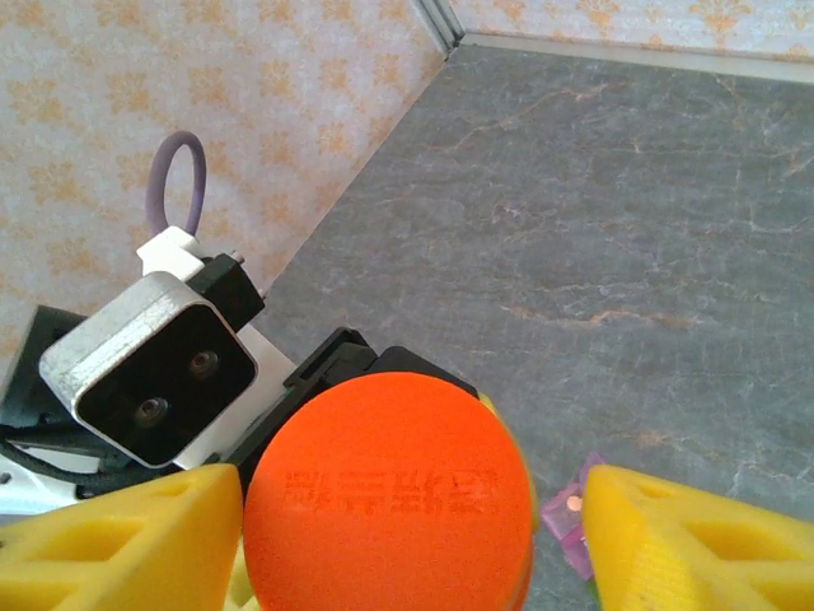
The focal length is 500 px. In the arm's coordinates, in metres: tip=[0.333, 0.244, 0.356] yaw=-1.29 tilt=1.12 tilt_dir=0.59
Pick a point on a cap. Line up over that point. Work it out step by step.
Cap: pixel (388, 503)
Where the gripper would land: (414, 488)
Gap right in the picture ≈ 0.001 m
Gap up in the picture ≈ -0.004 m
Picture right, in the arm's axes = (cos(yaw), sin(yaw)) = (cos(-1.29), sin(-1.29)) = (0.277, -0.961)
Picture up, in the arm's axes = (-sin(yaw), cos(yaw)) = (0.961, 0.277)
Move = gap right * picture right + gap up * picture up = 0.001 * (0.277, -0.961) + (-0.004) * (0.961, 0.277) = (-0.004, -0.002) m
Goal = tip + move = (0.333, 0.244) + (-0.004, -0.002) = (0.329, 0.242) m
Distance to move = sqrt((-0.004)^2 + (-0.002)^2) = 0.004 m
Lined up to begin with (within 0.02 m)? 0.004 < 0.02, so yes
